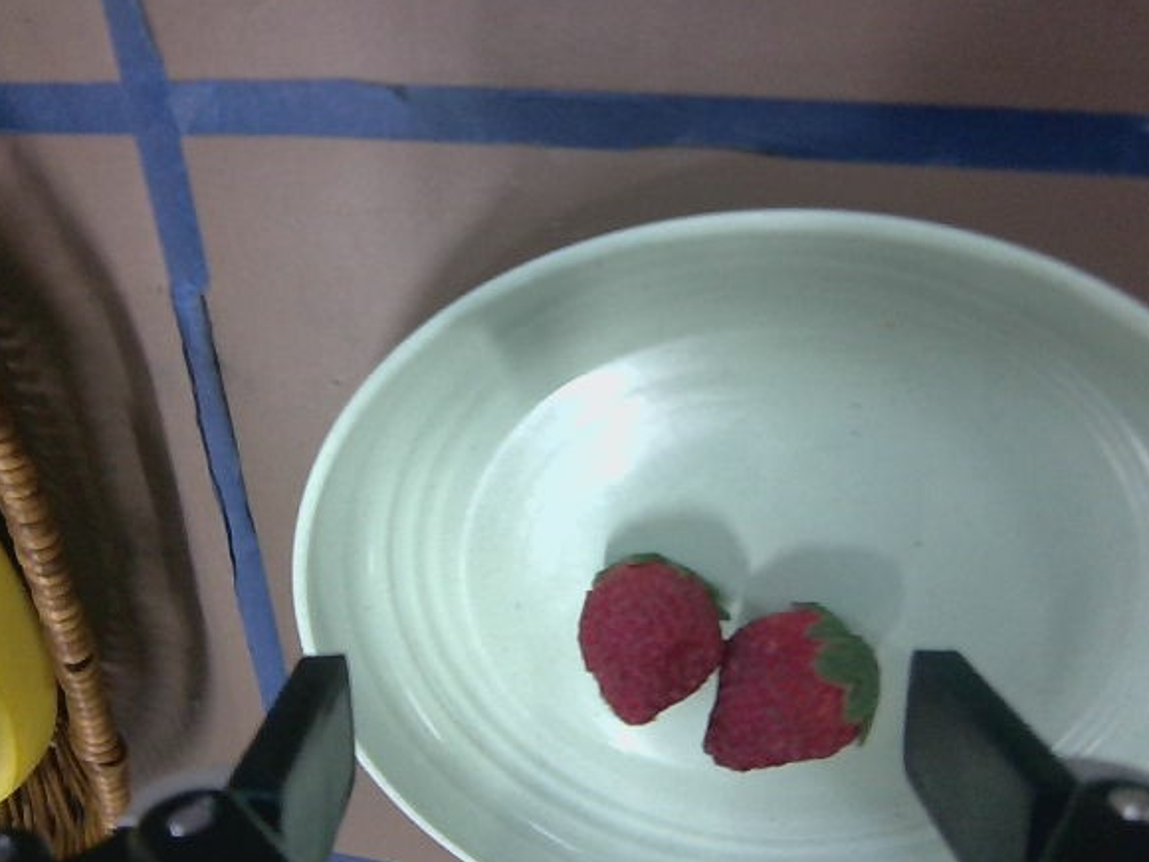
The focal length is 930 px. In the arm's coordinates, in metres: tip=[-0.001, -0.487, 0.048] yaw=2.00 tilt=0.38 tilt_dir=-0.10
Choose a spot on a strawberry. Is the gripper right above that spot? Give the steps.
Strawberry: at (797, 692)
Going straight down, the gripper lands at: (652, 555)
Offset right in the image ≈ 0.031 m
Offset up in the image ≈ -0.020 m
Image right, in the arm's axes = (cos(yaw), sin(yaw)) = (cos(2.00), sin(2.00)) = (-0.416, 0.909)
Image up, in the arm's axes = (-sin(yaw), cos(yaw)) = (-0.909, -0.416)
Move = offset right × image right + offset up × image up = 0.031 × (-0.416, 0.909) + (-0.020) × (-0.909, -0.416) = (0.005, 0.036) m
Target = tip + move = (-0.001, -0.487) + (0.005, 0.036) = (0.004, -0.451) m
Distance to move = √(0.005² + 0.036²) = 0.036 m
Lined up (within 0.02 m)? 0.036 ≥ 0.02, so no
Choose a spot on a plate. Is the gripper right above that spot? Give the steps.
Plate: at (898, 423)
Going straight down, the gripper lands at: (652, 555)
Offset right in the image ≈ 0.044 m
Offset up in the image ≈ 0.031 m
Image right, in the arm's axes = (cos(yaw), sin(yaw)) = (cos(2.00), sin(2.00)) = (-0.416, 0.909)
Image up, in the arm's axes = (-sin(yaw), cos(yaw)) = (-0.909, -0.416)
Move = offset right × image right + offset up × image up = 0.044 × (-0.416, 0.909) + 0.031 × (-0.909, -0.416) = (-0.046, 0.027) m
Target = tip + move = (-0.001, -0.487) + (-0.046, 0.027) = (-0.047, -0.460) m
Distance to move = √((-0.046)² + 0.027²) = 0.053 m
Lined up (within 0.02 m)? 0.053 ≥ 0.02, so no
